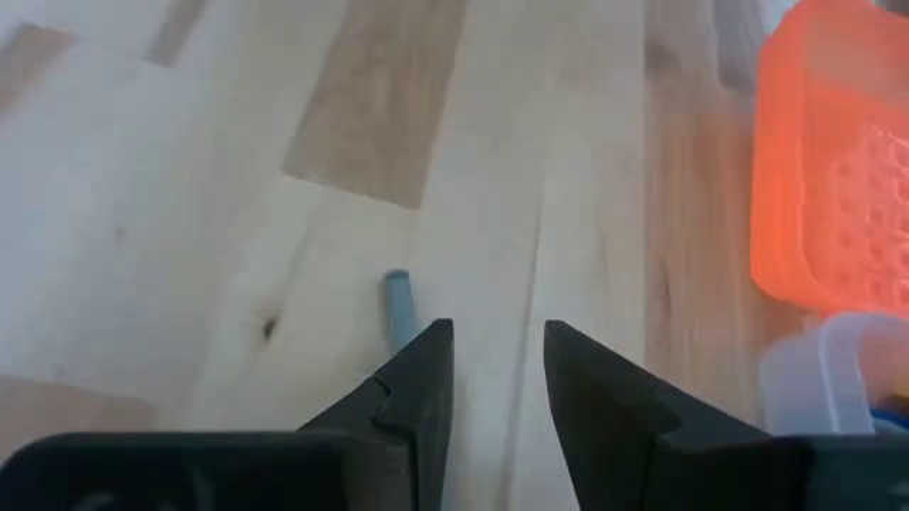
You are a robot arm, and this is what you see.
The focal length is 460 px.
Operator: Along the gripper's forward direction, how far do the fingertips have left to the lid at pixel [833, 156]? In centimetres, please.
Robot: 11.9
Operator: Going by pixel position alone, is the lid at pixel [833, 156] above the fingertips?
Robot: yes
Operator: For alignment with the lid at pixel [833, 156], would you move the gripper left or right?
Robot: right
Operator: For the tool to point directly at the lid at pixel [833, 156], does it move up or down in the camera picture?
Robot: up
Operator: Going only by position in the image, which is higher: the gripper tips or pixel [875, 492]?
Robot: the gripper tips
